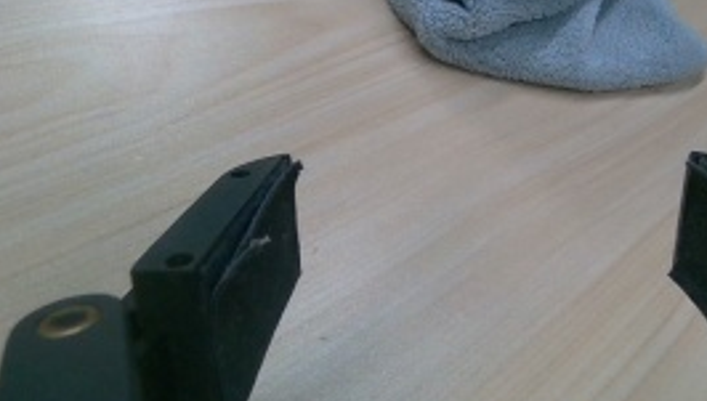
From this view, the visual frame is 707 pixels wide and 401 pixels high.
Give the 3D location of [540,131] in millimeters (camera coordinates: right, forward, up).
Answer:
(72, 213, 26)

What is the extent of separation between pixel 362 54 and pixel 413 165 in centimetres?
5.4

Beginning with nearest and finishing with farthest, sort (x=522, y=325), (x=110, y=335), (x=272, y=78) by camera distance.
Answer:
(x=110, y=335) → (x=522, y=325) → (x=272, y=78)

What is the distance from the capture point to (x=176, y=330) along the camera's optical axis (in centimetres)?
7.1

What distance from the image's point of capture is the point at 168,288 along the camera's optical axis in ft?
0.229

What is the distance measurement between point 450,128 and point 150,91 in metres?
0.099

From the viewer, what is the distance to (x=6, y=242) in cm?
15.2

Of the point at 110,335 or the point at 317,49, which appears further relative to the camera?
the point at 317,49

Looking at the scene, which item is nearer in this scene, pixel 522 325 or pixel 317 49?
pixel 522 325

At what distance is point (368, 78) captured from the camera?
0.691ft

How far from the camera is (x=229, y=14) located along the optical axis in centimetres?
21.5

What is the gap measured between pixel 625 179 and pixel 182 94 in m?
0.160

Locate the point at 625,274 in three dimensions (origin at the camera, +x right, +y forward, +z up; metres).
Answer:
(0.089, 0.181, -0.025)

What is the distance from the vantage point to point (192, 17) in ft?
0.690

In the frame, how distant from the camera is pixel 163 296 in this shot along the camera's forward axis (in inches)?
2.77

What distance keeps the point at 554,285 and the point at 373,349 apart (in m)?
0.061

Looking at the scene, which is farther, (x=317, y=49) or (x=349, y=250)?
(x=317, y=49)

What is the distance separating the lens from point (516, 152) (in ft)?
0.670

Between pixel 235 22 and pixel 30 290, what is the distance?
113 millimetres

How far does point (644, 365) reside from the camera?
6.44 inches

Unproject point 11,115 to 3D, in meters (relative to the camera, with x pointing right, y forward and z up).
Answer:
(-0.094, 0.173, 0.024)

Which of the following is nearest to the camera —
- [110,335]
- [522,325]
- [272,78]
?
[110,335]
